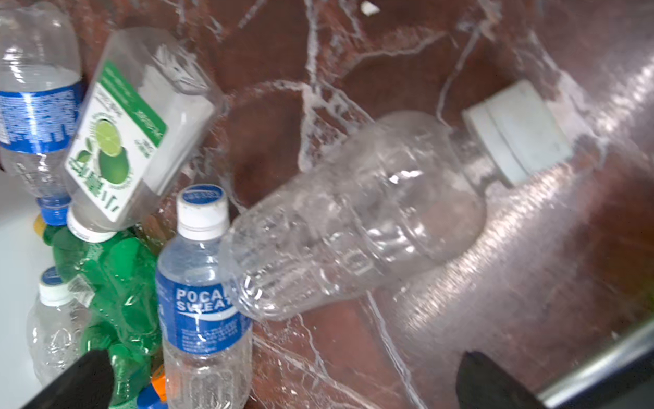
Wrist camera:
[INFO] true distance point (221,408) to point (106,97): 20.7 centimetres
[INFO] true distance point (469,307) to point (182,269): 16.4 centimetres
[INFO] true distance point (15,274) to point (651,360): 44.0 centimetres
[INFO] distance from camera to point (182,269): 20.2 centimetres
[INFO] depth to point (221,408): 25.0 centimetres
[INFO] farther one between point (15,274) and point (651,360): point (15,274)
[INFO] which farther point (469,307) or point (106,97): point (469,307)
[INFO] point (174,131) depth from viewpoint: 18.0 centimetres
